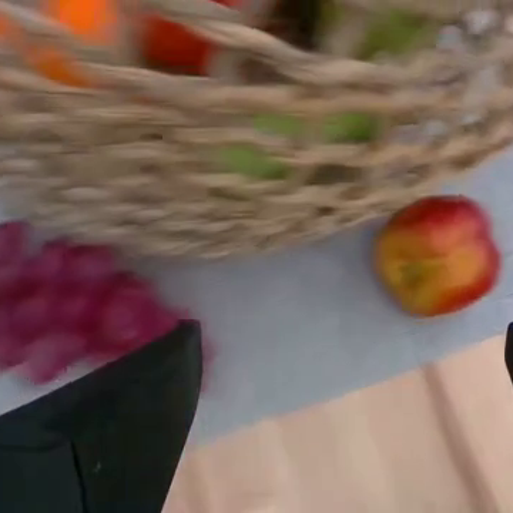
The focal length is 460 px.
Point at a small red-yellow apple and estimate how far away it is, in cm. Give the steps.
Location: (436, 254)
Edge pixels: (384, 283), (491, 229)
Size in the image = √((491 - 384)² + (283 - 229)²) = 120 px
Real size ≈ 6.1 cm
Distance = focal length · real size / size in the image = 460 · 6.1 / 120 = 23.4 cm
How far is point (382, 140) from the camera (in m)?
0.146
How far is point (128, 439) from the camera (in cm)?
7.2
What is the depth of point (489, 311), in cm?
27.6
